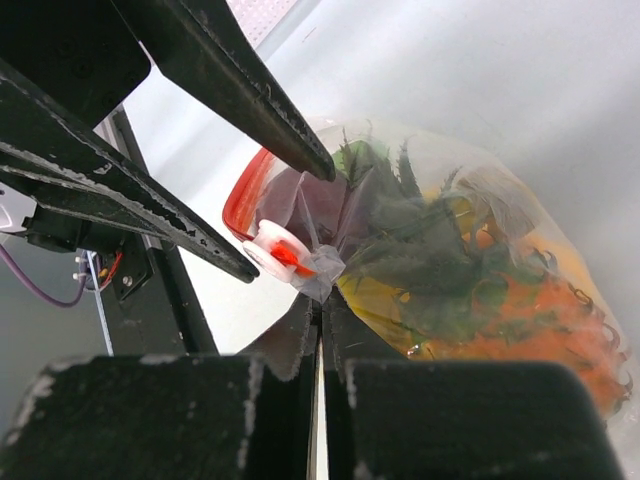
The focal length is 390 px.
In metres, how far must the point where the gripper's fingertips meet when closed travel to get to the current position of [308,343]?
0.06

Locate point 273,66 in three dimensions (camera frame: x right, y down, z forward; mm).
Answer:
(-64, -242, 541)

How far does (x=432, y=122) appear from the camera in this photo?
1.296 ft

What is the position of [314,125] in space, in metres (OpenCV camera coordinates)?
(-0.006, -0.139, 0.473)

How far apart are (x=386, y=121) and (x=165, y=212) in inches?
14.21

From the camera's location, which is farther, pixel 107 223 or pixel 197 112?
pixel 197 112

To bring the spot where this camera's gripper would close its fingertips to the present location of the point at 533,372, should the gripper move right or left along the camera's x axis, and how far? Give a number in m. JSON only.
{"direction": "right", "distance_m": 0.019}

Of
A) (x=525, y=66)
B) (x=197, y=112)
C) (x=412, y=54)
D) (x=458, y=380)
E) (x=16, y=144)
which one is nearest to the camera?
(x=458, y=380)

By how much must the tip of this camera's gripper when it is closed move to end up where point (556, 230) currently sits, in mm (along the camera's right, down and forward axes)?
(195, -24, 162)

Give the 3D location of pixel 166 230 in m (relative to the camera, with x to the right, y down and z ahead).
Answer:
(-0.044, -0.003, 0.113)

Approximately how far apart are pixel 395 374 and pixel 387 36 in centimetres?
49.5

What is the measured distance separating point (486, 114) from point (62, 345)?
2.225ft

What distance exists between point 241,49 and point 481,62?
14.06 inches

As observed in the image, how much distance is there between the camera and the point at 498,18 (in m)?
0.39

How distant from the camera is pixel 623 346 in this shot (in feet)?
0.88

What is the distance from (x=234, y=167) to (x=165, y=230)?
0.43 m

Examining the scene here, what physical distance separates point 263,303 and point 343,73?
292 mm

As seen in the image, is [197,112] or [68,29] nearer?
[68,29]

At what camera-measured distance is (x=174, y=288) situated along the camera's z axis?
52.9cm

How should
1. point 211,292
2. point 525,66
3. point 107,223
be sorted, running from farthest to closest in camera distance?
point 211,292 → point 525,66 → point 107,223

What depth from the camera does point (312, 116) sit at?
48.0 cm

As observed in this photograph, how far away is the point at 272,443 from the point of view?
0.151 ft

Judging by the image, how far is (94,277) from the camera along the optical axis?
606 mm

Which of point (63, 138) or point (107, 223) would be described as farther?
point (107, 223)

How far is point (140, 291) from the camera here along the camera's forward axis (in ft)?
1.79

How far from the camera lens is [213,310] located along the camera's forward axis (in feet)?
1.57

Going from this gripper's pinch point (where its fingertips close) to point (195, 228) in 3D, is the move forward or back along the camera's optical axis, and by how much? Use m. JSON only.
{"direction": "back", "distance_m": 0.042}
